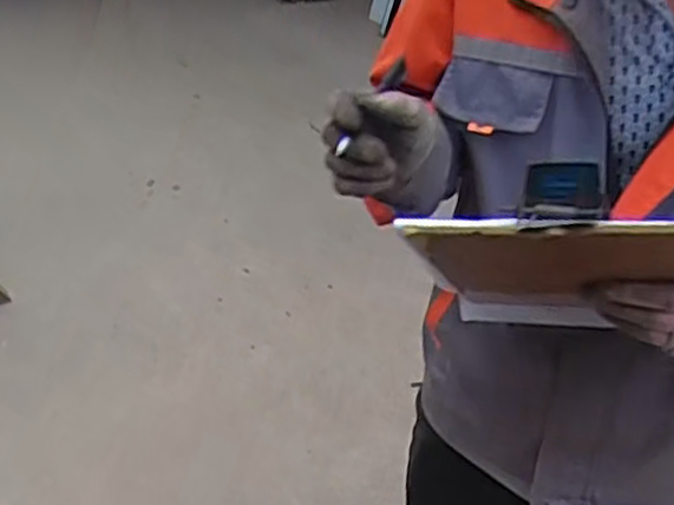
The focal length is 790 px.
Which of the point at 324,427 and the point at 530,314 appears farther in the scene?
the point at 324,427

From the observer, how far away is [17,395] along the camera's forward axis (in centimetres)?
202.1

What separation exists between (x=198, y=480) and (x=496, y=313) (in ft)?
4.172

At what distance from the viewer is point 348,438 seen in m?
1.970

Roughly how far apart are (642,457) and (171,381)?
153.8 centimetres

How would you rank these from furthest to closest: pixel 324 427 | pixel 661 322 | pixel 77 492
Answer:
pixel 324 427, pixel 77 492, pixel 661 322

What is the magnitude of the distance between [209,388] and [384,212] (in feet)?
4.786

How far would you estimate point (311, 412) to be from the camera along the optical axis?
6.715 feet

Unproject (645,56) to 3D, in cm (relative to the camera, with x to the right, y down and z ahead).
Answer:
(26.2, -16.7, 66.4)

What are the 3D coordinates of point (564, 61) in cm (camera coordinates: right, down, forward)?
(19.9, -16.6, 68.2)

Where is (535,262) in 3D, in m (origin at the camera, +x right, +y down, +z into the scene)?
(0.151, 0.008, 0.595)

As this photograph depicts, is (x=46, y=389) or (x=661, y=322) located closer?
(x=661, y=322)

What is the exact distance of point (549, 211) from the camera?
1.619 ft

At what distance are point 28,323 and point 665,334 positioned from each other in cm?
193.9

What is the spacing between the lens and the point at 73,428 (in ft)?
6.470

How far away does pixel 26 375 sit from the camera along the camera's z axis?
207.1cm

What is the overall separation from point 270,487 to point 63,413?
57.4 centimetres

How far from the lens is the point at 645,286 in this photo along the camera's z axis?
1.910 feet

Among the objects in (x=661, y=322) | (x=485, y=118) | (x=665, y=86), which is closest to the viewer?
(x=661, y=322)

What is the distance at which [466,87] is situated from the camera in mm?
743

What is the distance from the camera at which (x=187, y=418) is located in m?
2.030

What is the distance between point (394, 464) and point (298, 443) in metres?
0.250

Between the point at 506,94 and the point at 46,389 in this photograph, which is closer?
the point at 506,94
